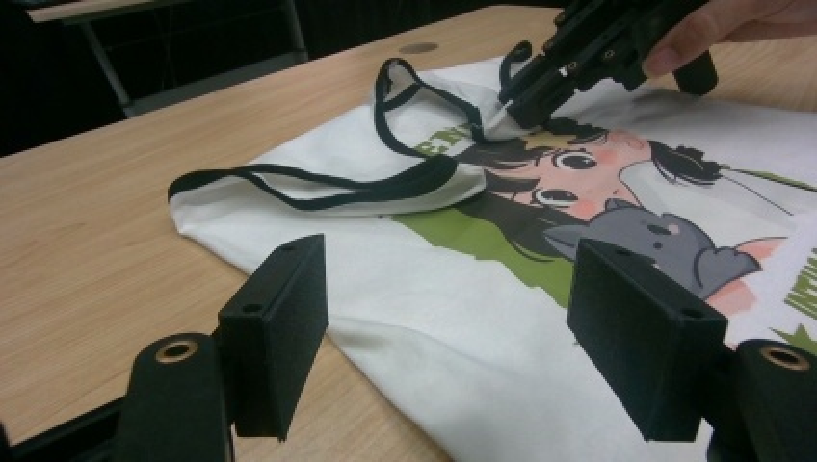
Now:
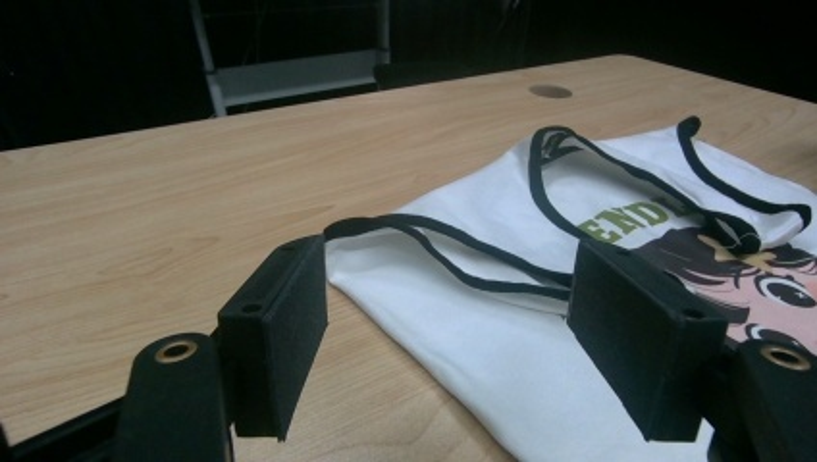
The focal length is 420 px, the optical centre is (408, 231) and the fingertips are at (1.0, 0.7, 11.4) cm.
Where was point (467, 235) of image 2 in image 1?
[302, 171]
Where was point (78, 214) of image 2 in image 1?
out of view
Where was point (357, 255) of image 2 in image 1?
[206, 207]
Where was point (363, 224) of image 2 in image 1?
[205, 177]
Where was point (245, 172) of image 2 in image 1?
[117, 167]
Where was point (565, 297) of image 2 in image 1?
[375, 198]
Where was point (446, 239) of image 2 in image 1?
[284, 178]
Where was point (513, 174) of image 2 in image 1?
[363, 116]
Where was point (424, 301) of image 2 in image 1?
[263, 230]
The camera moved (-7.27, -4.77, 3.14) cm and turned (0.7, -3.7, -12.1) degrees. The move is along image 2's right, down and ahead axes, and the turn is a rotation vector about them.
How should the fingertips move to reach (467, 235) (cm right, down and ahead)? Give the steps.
Match in image 1: (302, 171)
Lens distortion: small
With the camera's turn undone = (302, 171) rotated by (-0.7, 3.7, 12.1) degrees = (344, 159)
Parallax in x = 344 - 467 = -123 px
Pixels from centre = 344 - 408 = -64 px
Depth = (focal length * move right - pixels from centre * move ahead) / parallax = (420 * (-7.27) - (-64) * 3.14) / (-123) = (-3053.4 - (-200.96)) / (-123) = -2852.44 / (-123) = 23.2 cm
Right of the camera = (x - centre x) * depth / focal length = (467 - 408) * 23.2 / 420 = 3.3 cm
Down from the camera = (y - centre y) * depth / focal length = (235 - 231) * 23.2 / 420 = 0.2 cm
Offset = (right, down, depth) - fingertips = (3.3, 0.2, 23.2) - (1.0, 0.7, 11.4) = (2.3, -0.5, 11.8) cm
Between the fingers? no
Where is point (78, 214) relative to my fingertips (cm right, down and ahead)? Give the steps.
Match in image 1: out of view, so can't triangulate
Depth: about 26.3 cm
Right of the camera: about -21.0 cm
Down from the camera: about -1.1 cm
Offset = (right, down, depth) - fingertips = (-21.0, -1.1, 26.3) - (1.0, 0.7, 11.4) = (-22.0, -1.8, 14.9) cm
Between the fingers? no
